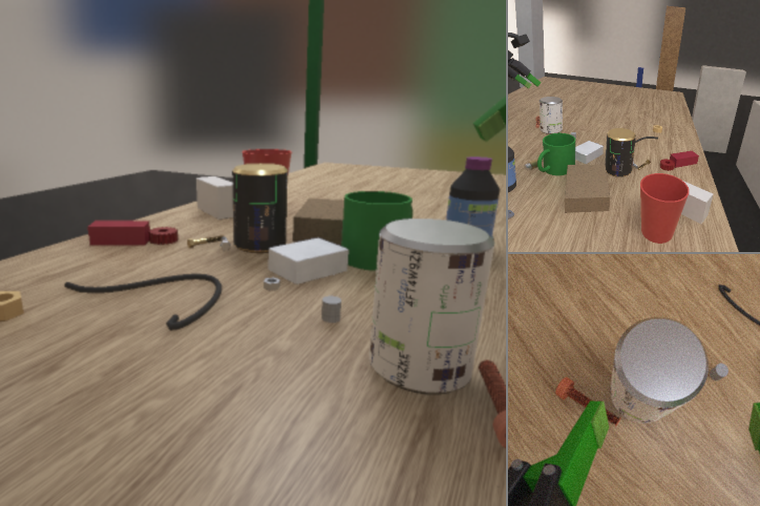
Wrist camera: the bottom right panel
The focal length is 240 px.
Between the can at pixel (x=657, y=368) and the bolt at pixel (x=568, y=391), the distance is 12.1 centimeters.
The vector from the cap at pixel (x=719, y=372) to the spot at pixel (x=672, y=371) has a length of 12.9 centimeters.
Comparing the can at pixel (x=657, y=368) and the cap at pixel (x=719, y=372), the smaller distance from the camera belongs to the can.
